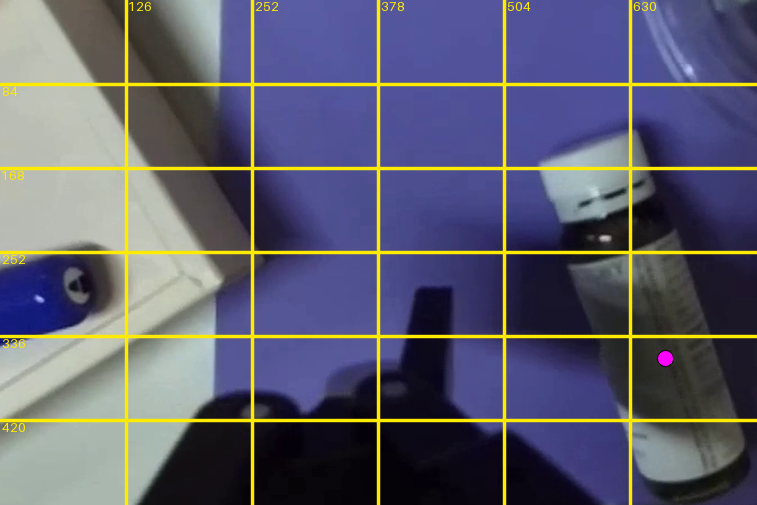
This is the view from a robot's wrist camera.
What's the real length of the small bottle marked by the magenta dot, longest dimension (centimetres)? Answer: approx. 7.9 cm
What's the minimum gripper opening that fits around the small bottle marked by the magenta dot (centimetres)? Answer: approx. 2.2 cm
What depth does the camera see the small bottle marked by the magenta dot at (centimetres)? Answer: approx. 16.7 cm
